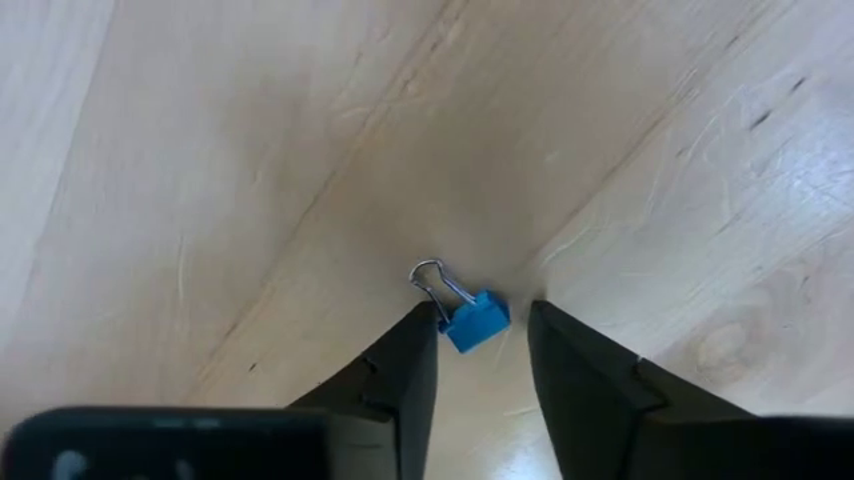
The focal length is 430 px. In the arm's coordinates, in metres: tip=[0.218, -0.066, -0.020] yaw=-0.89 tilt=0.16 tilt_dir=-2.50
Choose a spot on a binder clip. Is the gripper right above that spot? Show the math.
Binder clip: at (475, 320)
Spot straight below the gripper: (470, 319)
Offset right in the picture ≈ 0.000 m
Offset up in the picture ≈ 0.004 m
Picture right, in the arm's axes = (cos(yaw), sin(yaw)) = (cos(-0.89), sin(-0.89)) = (0.629, -0.777)
Picture up, in the arm's axes = (-sin(yaw), cos(yaw)) = (0.777, 0.629)
Move = offset right × picture right + offset up × picture up = 0.000 × (0.629, -0.777) + 0.004 × (0.777, 0.629) = (0.003, 0.003) m
Target = tip + move = (0.218, -0.066) + (0.003, 0.003) = (0.221, -0.063) m
Length of the move = √(0.003² + 0.003²) = 0.004 m
Lined up (within 0.02 m)? 0.004 < 0.02, so yes
